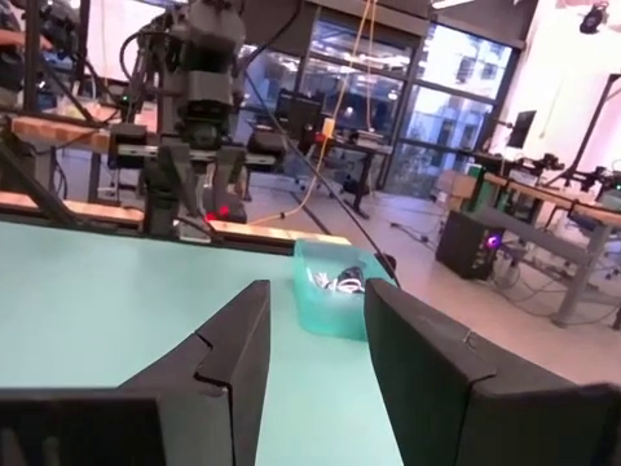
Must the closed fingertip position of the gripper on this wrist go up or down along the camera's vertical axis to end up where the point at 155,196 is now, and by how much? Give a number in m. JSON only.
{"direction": "up", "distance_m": 0.074}

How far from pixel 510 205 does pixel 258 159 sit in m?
3.83

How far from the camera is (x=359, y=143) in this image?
403.1 centimetres

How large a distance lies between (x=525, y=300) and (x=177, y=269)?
3197mm

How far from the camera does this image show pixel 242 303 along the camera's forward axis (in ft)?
0.29

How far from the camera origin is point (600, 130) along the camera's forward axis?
3659 millimetres

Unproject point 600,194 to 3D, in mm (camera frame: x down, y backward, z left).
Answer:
(-292, -3299, -2211)

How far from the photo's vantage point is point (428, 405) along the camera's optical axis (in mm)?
73

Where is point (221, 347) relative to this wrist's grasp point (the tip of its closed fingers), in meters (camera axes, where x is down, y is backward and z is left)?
(0.001, 0.041, 0.019)

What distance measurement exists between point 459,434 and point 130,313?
459 millimetres

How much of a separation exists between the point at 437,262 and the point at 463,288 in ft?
1.52

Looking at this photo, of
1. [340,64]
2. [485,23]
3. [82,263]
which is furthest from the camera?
[485,23]

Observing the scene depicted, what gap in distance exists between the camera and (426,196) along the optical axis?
209.53 inches

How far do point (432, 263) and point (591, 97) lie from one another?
2118 millimetres

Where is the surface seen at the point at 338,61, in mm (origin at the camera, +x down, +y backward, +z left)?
(-1727, -4227, -274)

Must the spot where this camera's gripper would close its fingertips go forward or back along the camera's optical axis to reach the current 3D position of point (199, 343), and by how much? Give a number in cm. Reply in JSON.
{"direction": "back", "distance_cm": 3.9}

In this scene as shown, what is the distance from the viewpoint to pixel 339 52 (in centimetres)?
419.1

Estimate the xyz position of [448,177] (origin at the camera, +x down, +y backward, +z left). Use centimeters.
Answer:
(-67.3, -521.7, -167.2)

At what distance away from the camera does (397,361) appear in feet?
0.28

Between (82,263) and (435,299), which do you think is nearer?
(82,263)

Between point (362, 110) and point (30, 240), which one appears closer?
point (30, 240)

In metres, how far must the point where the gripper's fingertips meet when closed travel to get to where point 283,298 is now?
0.48

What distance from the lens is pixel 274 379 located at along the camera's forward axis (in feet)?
1.38

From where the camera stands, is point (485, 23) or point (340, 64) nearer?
point (340, 64)

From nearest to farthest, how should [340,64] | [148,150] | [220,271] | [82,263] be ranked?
1. [148,150]
2. [82,263]
3. [220,271]
4. [340,64]

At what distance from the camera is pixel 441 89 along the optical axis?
15.991 feet

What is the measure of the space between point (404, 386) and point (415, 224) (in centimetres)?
463.4
